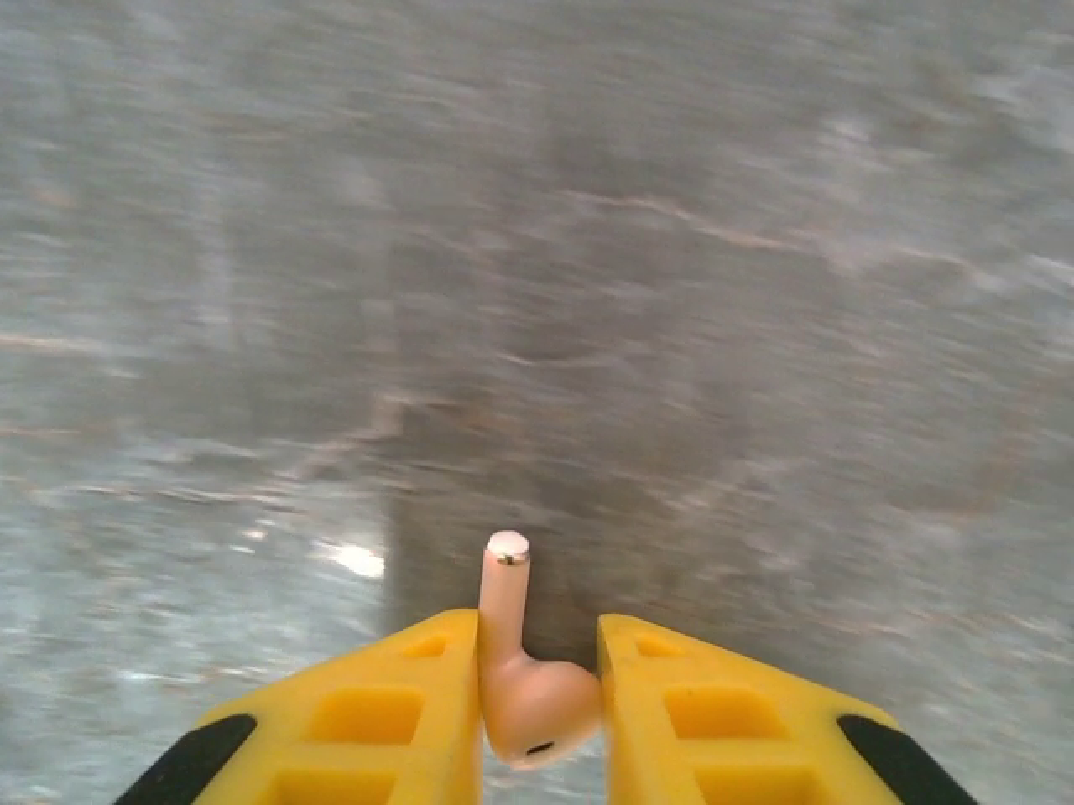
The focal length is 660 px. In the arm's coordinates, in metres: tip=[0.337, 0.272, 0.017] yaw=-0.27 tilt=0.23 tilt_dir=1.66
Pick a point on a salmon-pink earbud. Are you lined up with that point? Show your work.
Salmon-pink earbud: at (539, 705)
Spot straight below the gripper: (546, 643)
Gap right in the image: about 0.000 m
Gap up in the image: about -0.004 m
Image right, in the arm's axes = (cos(yaw), sin(yaw)) = (cos(-0.27), sin(-0.27)) = (0.964, -0.267)
Image up, in the arm's axes = (-sin(yaw), cos(yaw)) = (0.267, 0.964)
Move = gap right * image right + gap up * image up = 0.000 * (0.964, -0.267) + (-0.004) * (0.267, 0.964) = (-0.001, -0.004) m
Target = tip + move = (0.337, 0.272) + (-0.001, -0.004) = (0.336, 0.268) m
Distance to move = sqrt((-0.001)^2 + (-0.004)^2) = 0.004 m
Lined up (within 0.02 m)? 0.004 < 0.02, so yes
